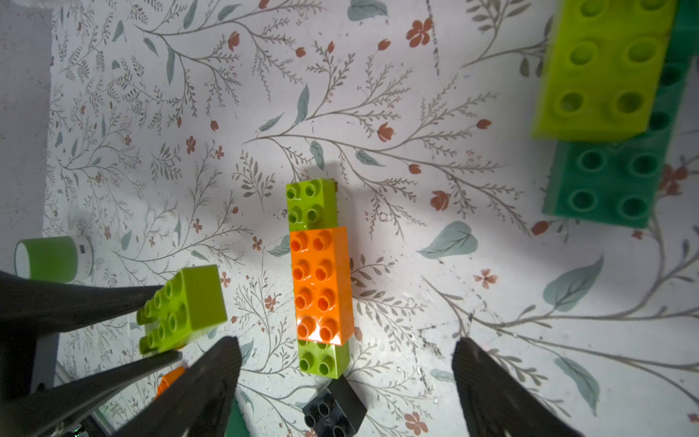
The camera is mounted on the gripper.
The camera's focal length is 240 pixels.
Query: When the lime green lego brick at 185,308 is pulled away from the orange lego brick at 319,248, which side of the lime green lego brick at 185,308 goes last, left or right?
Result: right
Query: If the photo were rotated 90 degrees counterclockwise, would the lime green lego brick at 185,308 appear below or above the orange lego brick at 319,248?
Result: below
